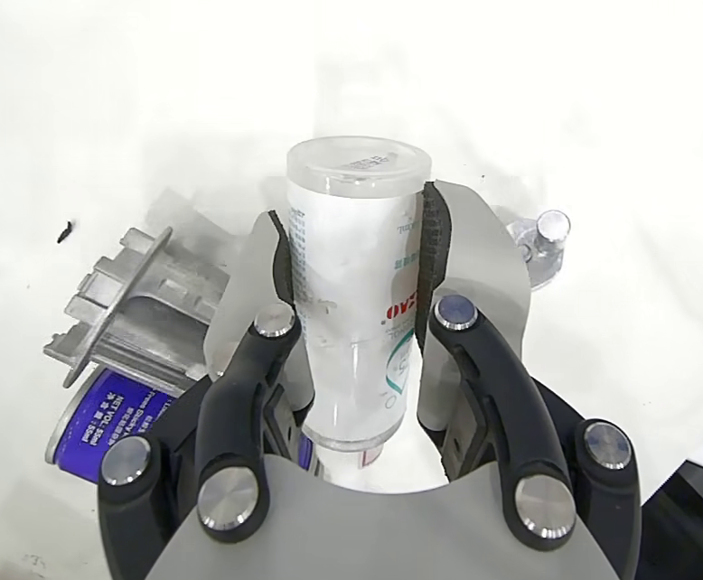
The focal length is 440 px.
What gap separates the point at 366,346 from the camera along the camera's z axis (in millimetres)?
120

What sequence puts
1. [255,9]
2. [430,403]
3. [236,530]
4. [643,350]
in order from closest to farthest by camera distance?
[236,530] < [430,403] < [255,9] < [643,350]

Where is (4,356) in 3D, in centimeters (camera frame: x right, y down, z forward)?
(-15.1, 2.8, 21.0)

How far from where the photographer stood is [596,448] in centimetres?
7.3

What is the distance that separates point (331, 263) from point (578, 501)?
0.229ft

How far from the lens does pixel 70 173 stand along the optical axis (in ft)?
0.535

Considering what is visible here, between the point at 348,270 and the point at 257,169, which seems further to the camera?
the point at 257,169

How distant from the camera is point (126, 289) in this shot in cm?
13.5

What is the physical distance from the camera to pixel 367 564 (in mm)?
61

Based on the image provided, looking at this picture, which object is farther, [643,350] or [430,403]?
[643,350]

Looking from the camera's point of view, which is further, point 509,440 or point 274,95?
point 274,95

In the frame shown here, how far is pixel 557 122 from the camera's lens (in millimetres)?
135

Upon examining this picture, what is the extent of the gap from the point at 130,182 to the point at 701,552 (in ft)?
2.972

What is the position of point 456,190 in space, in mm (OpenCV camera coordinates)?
(26, -26, 112)

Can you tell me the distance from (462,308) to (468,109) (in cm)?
8.2

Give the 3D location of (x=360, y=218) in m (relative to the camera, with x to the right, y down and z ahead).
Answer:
(0.001, -0.017, 0.104)

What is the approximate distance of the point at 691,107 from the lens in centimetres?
12.7

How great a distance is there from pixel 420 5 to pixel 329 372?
11.2cm

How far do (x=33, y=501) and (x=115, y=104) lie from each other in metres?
0.219

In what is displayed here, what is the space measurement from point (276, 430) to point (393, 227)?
0.050m

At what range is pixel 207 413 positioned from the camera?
0.080 metres

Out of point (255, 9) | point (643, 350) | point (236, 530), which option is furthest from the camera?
point (643, 350)

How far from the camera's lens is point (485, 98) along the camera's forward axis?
0.134 m
